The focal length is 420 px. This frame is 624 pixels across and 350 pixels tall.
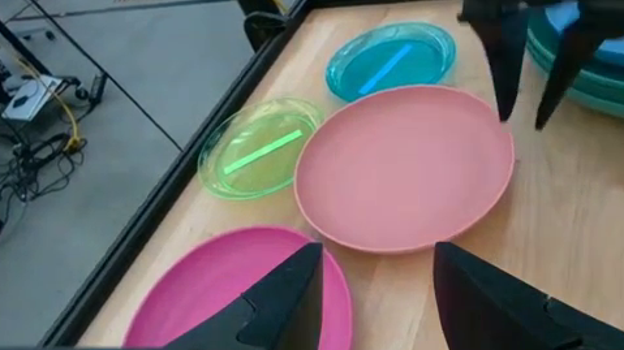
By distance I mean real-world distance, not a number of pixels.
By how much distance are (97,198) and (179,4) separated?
197.4cm

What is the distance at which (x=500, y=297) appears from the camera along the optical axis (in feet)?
0.234

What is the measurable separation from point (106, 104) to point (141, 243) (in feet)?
8.605

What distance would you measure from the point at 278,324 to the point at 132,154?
7.994 feet

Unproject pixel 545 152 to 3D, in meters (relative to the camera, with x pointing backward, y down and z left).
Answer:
(-0.358, -0.020, -0.205)

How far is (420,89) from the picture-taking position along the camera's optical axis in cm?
42.7

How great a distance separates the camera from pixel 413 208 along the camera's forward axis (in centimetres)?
36.8

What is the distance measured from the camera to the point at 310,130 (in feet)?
1.580

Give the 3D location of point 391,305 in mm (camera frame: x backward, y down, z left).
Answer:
(-317, 100, -61)

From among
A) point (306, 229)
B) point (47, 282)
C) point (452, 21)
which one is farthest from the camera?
point (47, 282)

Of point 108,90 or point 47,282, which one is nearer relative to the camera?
point 47,282

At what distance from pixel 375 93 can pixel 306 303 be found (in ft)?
1.266

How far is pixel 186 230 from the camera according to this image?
1.468 feet

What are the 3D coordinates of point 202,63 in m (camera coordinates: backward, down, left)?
(-2.727, -0.700, 0.681)

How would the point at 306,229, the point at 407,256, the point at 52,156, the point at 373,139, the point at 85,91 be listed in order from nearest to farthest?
1. the point at 407,256
2. the point at 306,229
3. the point at 373,139
4. the point at 52,156
5. the point at 85,91

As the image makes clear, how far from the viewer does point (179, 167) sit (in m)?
0.504

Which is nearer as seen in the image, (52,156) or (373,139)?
(373,139)

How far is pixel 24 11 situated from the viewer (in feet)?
12.195

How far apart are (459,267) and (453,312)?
0.035 ft

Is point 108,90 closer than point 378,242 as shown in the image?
No

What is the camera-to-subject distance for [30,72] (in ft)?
9.361

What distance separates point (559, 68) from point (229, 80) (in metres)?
2.367

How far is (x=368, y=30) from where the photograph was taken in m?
0.588
